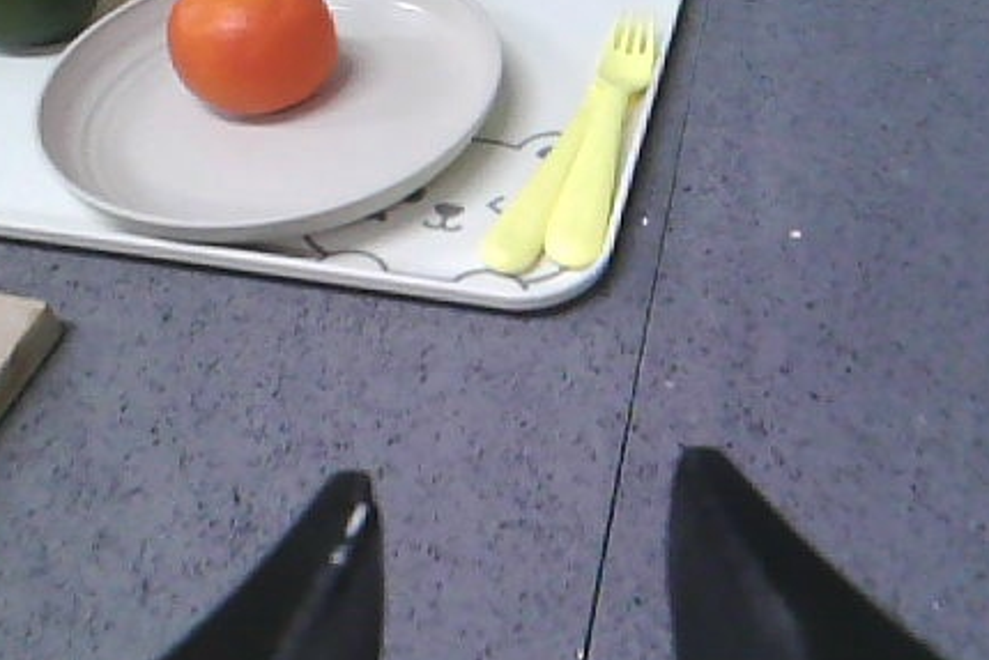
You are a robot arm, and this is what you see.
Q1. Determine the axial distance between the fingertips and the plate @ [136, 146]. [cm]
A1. 37.5 cm

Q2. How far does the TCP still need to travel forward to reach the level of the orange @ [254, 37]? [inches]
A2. 14.3 in

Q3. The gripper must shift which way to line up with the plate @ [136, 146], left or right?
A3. left

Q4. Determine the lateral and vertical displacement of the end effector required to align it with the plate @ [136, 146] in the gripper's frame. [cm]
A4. left 17.0 cm, down 6.5 cm

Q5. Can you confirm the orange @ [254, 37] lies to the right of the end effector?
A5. no

